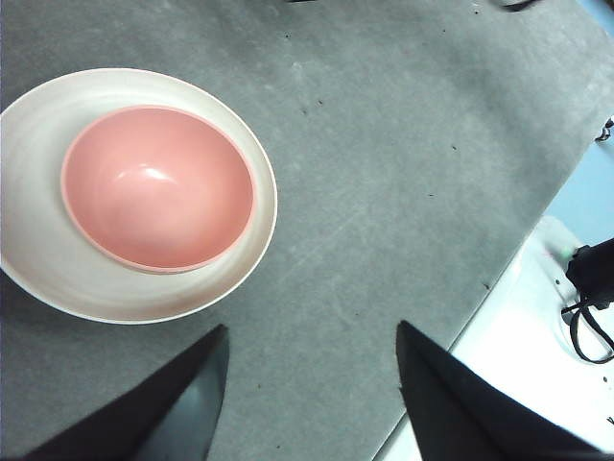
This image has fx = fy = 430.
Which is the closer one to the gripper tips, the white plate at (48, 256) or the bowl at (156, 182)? The white plate.
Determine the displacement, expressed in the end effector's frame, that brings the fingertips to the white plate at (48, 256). Left by 6.4 inches; down by 1.4 inches; forward by 5.4 inches.
